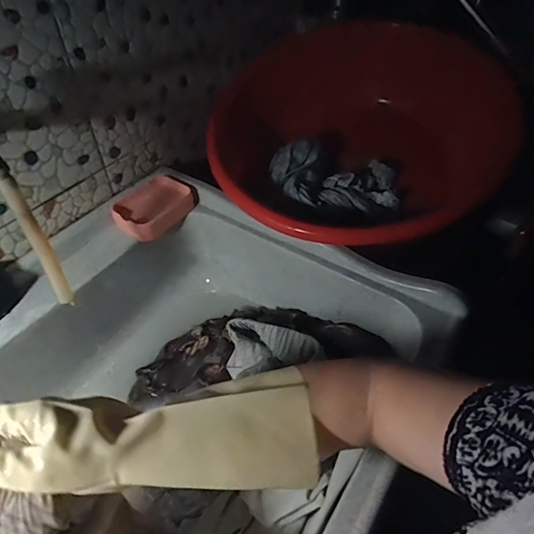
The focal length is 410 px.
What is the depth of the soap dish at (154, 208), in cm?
69.5
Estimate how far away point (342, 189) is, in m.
0.755
